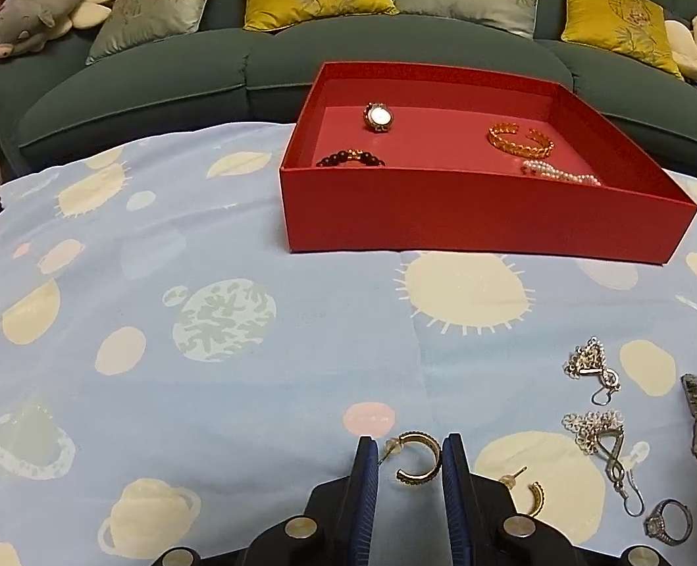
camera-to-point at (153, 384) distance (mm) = 161
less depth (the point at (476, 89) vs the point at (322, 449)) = point at (322, 449)
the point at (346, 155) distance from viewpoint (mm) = 290
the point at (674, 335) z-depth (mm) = 168
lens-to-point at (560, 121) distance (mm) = 352
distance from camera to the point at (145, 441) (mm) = 141
